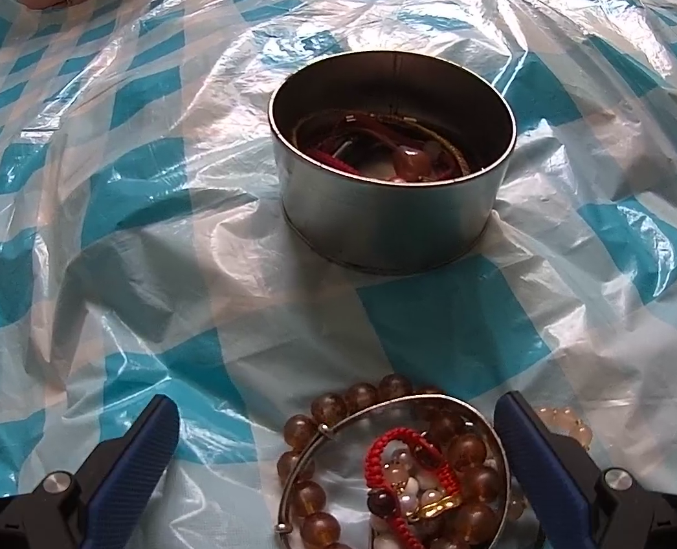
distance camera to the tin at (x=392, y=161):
174 mm
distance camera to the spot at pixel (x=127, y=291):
152 mm
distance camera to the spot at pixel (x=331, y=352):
135 mm
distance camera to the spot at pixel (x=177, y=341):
144 mm
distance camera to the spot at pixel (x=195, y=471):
107 mm
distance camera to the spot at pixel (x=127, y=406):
124 mm
